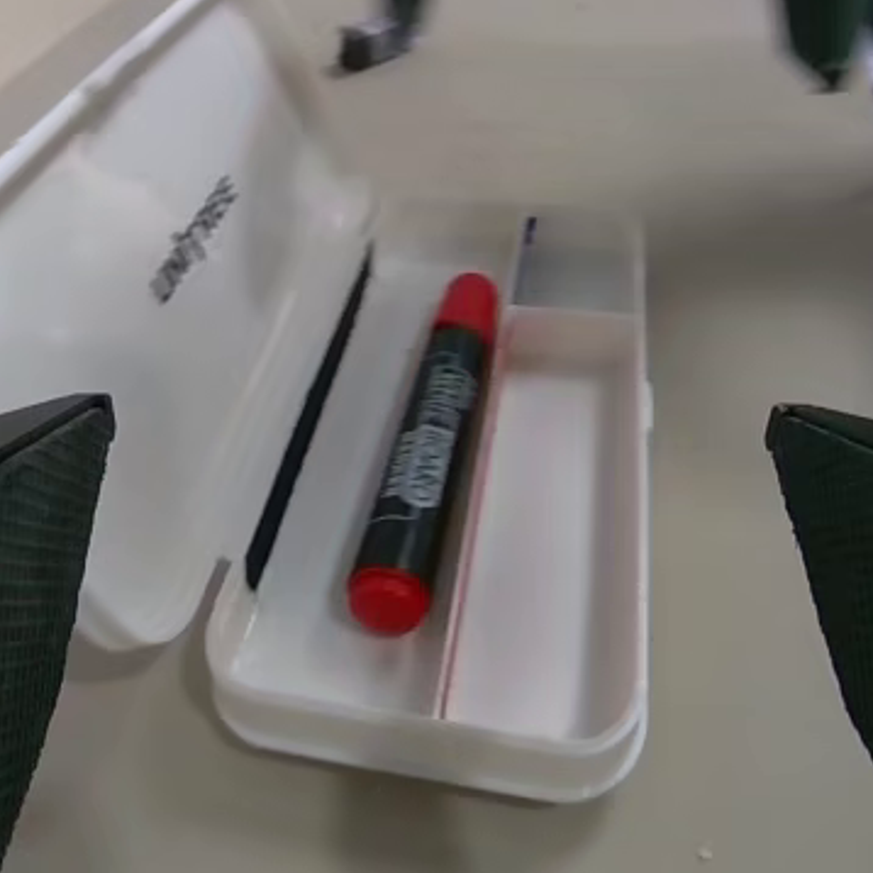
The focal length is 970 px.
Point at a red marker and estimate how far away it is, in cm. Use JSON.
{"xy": [388, 581], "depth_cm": 20.2}
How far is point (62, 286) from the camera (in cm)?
19.2
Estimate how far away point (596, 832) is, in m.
0.18
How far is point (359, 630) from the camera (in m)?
0.21
